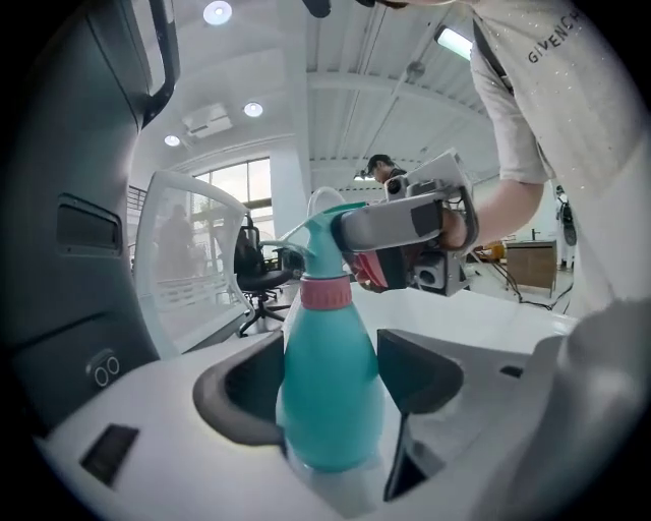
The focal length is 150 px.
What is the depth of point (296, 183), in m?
4.430
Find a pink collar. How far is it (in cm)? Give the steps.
Pixel: (327, 292)
Endpoints: (300, 296), (350, 292)
Size in the image = √((350 - 300)² + (296 - 292)²) = 50 px
Actual size ≈ 3.4 cm
Depth = focal length · actual size / size in the image = 150 · 3.4 / 50 = 10.2 cm
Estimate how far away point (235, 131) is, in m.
3.404
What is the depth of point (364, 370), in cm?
9.2
